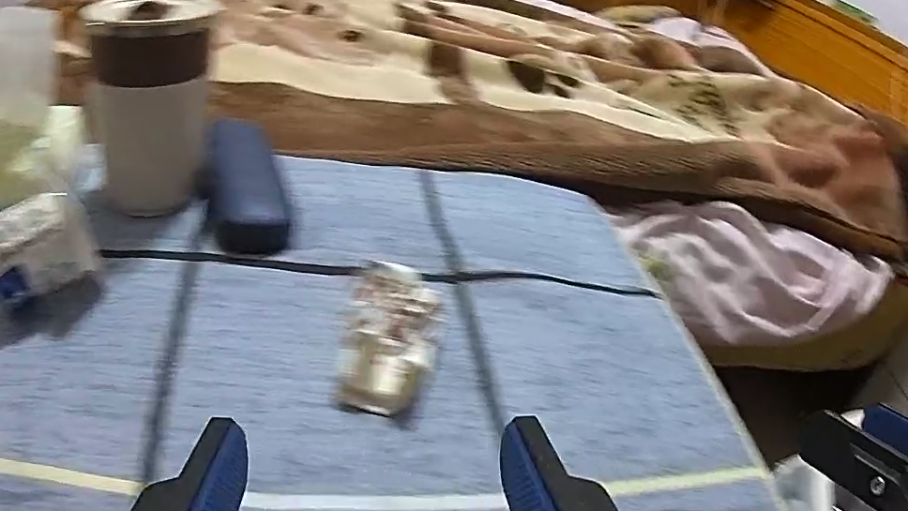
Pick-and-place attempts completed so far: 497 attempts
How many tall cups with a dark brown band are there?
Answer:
Just one
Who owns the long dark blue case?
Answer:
Can't tell from the photo
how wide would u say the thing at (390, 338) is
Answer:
approximately 4 centimetres
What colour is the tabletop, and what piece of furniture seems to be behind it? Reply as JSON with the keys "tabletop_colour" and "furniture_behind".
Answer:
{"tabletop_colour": "blue", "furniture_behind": "bed"}
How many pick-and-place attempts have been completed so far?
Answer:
497 attempts
